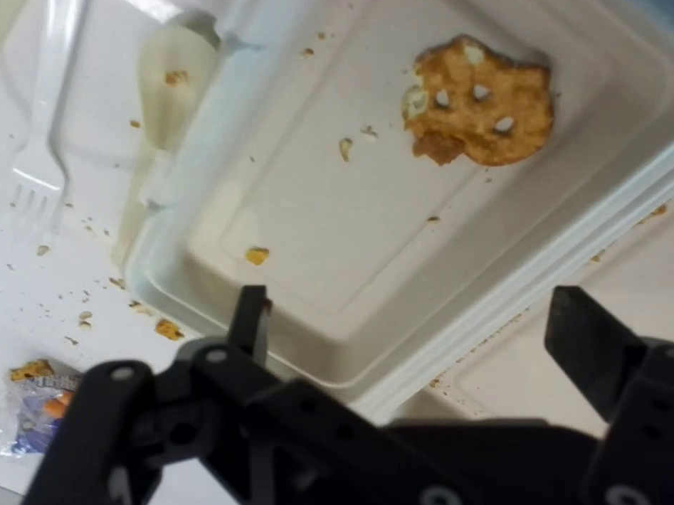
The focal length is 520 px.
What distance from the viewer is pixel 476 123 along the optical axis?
218 mm

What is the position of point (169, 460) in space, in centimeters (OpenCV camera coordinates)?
(-3.7, 4.6, 11.3)

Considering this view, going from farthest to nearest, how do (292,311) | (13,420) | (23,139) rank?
(13,420) > (292,311) > (23,139)

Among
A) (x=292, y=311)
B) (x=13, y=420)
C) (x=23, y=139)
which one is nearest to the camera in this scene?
(x=23, y=139)

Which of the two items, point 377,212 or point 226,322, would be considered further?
point 226,322

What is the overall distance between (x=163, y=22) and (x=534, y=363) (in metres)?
0.253

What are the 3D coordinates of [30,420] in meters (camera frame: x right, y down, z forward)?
(-0.232, 0.127, 0.382)

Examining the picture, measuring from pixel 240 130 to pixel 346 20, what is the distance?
0.208ft

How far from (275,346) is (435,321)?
9.2 cm

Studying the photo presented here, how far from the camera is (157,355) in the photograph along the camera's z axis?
33.3cm

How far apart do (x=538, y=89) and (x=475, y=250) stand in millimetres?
72

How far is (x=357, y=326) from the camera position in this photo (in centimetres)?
29.2

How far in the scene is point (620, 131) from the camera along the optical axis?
19.3 cm

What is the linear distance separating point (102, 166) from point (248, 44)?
0.109 m

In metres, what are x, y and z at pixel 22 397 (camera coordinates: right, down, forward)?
(-0.230, 0.106, 0.370)

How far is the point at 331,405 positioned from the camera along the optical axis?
0.299 feet

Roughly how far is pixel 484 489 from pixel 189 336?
260mm

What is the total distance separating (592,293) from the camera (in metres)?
0.262

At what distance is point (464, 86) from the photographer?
21.0 centimetres

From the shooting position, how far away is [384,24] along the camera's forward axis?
203 millimetres

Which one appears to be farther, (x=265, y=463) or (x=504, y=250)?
(x=504, y=250)

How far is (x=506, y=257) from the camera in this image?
0.729ft

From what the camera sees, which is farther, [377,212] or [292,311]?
[292,311]
